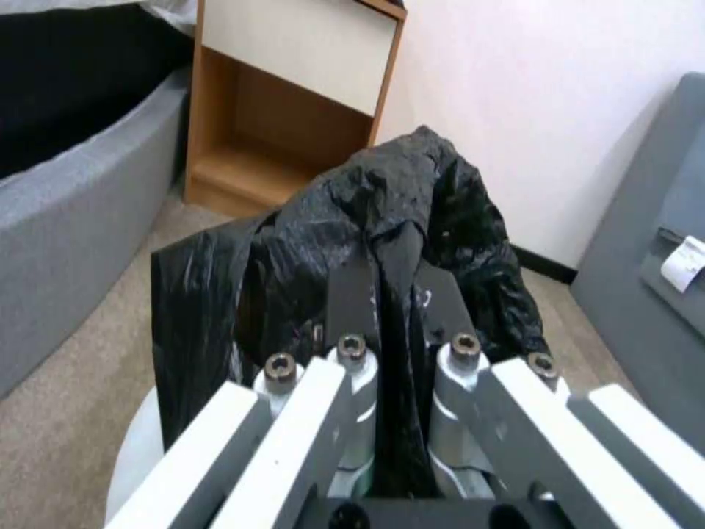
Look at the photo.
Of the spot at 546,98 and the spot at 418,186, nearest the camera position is the spot at 418,186.
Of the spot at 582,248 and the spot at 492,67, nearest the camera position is the spot at 492,67.
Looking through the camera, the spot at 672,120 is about 40.7 in away.
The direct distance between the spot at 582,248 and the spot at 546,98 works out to 17.0 in.
